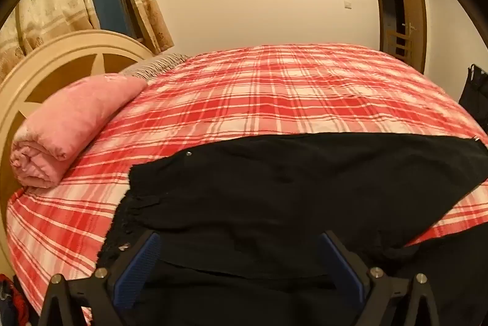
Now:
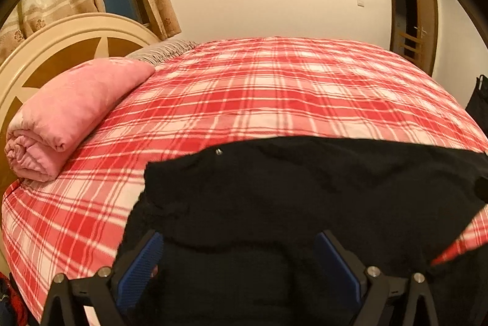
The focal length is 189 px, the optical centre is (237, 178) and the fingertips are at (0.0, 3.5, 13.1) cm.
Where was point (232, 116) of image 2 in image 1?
[208, 123]
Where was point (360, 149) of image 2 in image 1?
[321, 143]
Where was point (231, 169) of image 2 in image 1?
[197, 167]
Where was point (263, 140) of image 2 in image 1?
[228, 142]
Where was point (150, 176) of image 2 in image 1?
[133, 176]
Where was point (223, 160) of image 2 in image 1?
[192, 160]
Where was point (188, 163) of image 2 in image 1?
[163, 164]
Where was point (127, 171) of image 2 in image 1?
[118, 175]
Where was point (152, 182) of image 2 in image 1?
[134, 181]
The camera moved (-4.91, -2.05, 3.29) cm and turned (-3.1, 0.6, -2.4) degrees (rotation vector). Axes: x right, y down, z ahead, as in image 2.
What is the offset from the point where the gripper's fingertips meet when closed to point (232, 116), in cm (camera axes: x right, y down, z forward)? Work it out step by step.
Same point in image 1: (208, 123)
Lens distortion: too large to triangulate
Estimated depth ≈ 31.7 cm
Right of the camera ≈ -0.9 cm
Down from the camera ≈ -10.9 cm
From the fingertips = (right, down, depth) − fingertips = (-0.9, -10.9, 31.7) − (0.0, 3.5, 13.1) = (-0.9, -14.4, 18.6) cm
Between the fingers? no
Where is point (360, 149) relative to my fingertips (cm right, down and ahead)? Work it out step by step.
Same point in image 1: (321, 143)
Lens distortion: too large to triangulate
Estimated depth ≈ 22.6 cm
Right of the camera ≈ 17.5 cm
Down from the camera ≈ -4.1 cm
From the fingertips = (right, down, depth) − fingertips = (17.5, -4.1, 22.6) − (0.0, 3.5, 13.1) = (17.5, -7.6, 9.5) cm
Between the fingers? no
